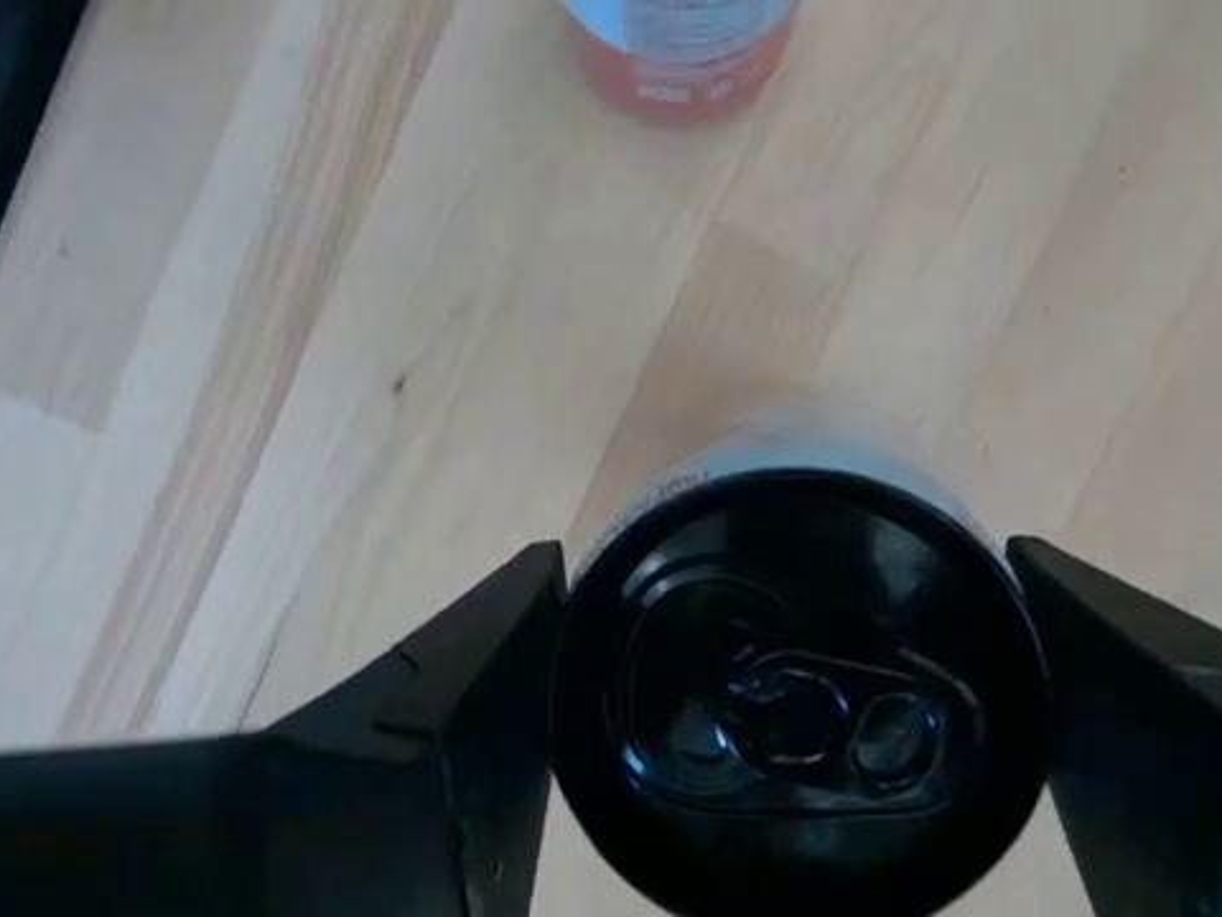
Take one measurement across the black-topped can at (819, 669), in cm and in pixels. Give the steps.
Physical span ≈ 5.4 cm
Opposite edges: (555, 673), (1044, 667)
Span in pixels = sqrt((1044 - 555)^2 + (673 - 667)^2) = 489 px
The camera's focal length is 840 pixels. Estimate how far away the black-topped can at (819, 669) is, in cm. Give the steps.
Depth = focal length * physical span / span in pixels = 840 * 5.4 / 489 = 9.3 cm
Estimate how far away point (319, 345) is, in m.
0.25
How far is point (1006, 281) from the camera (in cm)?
25.5
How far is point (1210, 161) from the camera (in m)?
0.25
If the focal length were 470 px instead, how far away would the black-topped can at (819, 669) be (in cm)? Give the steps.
Depth = focal length * physical span / span in pixels = 470 * 5.4 / 489 = 5.2 cm
